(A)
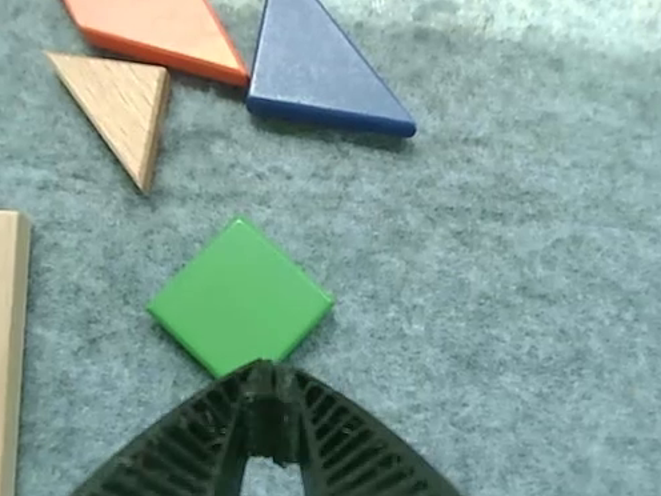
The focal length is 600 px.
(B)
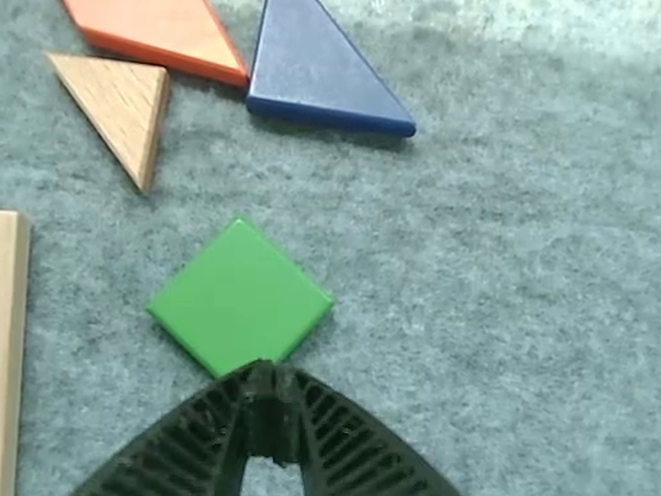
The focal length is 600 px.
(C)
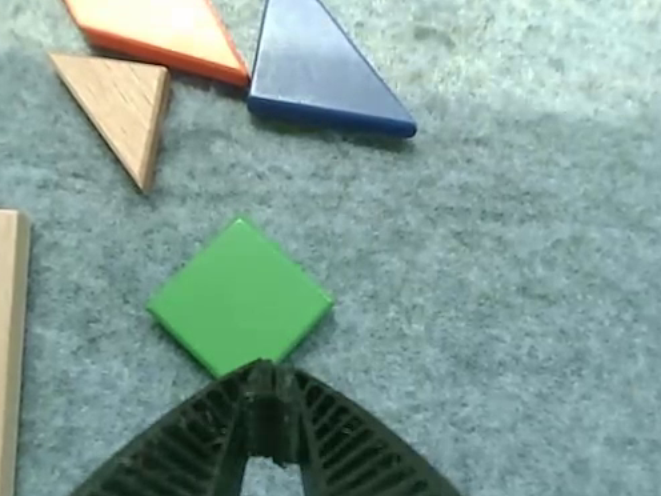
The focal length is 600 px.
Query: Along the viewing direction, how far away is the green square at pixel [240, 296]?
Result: about 15.7 cm
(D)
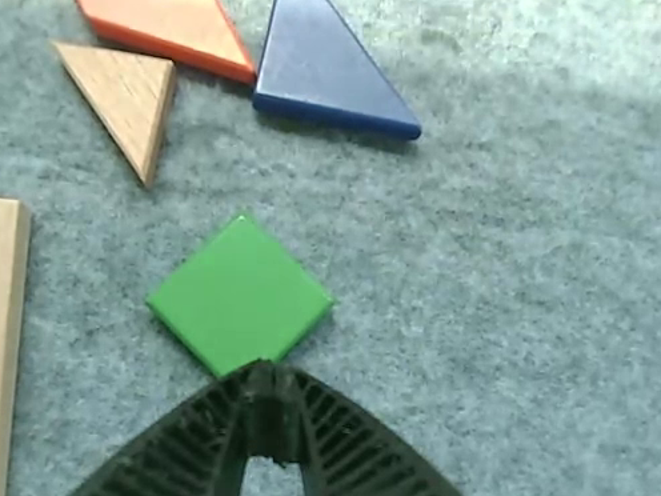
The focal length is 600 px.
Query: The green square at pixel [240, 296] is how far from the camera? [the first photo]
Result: about 15.7 cm
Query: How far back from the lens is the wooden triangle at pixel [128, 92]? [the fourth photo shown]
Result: about 16.4 cm
